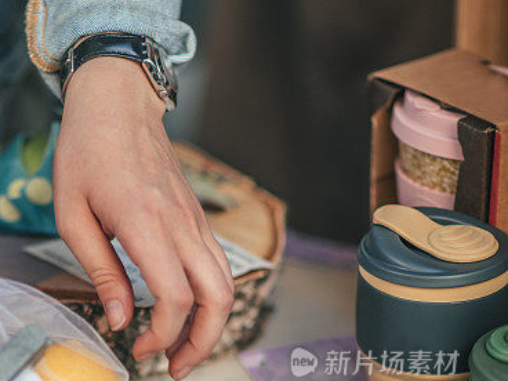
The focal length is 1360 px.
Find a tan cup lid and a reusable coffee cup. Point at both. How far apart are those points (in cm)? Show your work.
Tan cup lid: pixel (438, 235), depth ≈ 80.3 cm
Reusable coffee cup: pixel (425, 151), depth ≈ 86.4 cm
Offset in the image plane ≈ 5.9 cm
Depth offset = 86.4 - 80.3 = 6.1 cm
Distance = √(offset in the image plane² + depth offset²) = √(5.9² + 6.1²) = 8.5 cm
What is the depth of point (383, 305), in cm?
80.0
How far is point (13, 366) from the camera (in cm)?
73.8
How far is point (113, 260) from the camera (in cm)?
79.5
